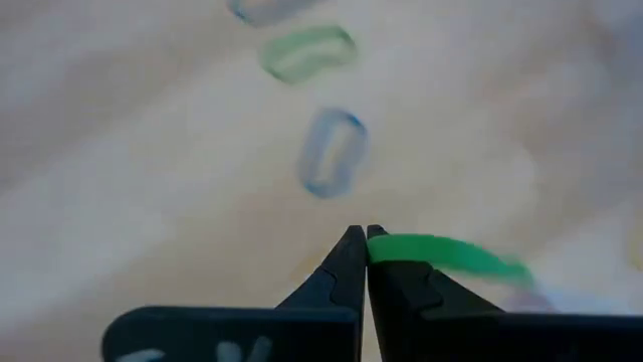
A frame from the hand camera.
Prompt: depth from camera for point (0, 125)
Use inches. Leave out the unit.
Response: 9.5

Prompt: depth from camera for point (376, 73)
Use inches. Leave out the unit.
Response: 10.6

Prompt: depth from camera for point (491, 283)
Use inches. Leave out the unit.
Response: 11.3

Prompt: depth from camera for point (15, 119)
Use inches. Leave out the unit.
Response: 9.5

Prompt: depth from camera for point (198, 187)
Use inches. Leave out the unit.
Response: 10.1

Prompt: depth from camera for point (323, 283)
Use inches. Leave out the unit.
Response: 2.6

